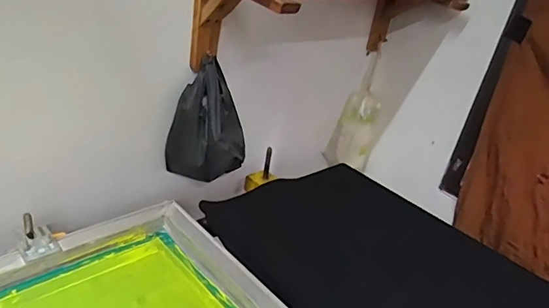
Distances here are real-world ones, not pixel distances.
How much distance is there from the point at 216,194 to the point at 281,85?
1.086 feet

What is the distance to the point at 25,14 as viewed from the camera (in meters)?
0.842

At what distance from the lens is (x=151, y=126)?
107.7 centimetres

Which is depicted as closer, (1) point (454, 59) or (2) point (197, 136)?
(2) point (197, 136)

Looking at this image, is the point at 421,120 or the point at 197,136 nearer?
the point at 197,136

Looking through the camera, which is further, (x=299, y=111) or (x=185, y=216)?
(x=299, y=111)

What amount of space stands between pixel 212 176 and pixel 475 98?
2.114 ft

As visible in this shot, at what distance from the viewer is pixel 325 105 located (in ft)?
4.251

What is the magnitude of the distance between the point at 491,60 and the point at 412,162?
0.354m

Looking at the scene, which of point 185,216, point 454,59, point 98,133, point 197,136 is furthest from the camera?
point 454,59

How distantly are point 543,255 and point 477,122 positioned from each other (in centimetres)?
32.6

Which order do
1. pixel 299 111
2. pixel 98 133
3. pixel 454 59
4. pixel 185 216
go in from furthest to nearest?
1. pixel 299 111
2. pixel 454 59
3. pixel 98 133
4. pixel 185 216

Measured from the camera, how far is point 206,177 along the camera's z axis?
3.033 ft

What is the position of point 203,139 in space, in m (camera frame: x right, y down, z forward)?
(-0.134, -0.028, 0.891)

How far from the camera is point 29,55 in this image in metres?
0.871

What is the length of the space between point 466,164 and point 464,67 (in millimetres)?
243

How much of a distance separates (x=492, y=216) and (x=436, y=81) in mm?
360

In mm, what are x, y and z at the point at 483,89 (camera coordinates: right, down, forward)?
(480, -149, 1081)

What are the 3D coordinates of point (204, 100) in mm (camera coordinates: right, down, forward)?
(-132, -100, 884)

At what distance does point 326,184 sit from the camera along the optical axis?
100.6 cm

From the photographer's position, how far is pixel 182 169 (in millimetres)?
927

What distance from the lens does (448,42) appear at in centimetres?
114.8

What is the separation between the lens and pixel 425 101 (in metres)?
1.225
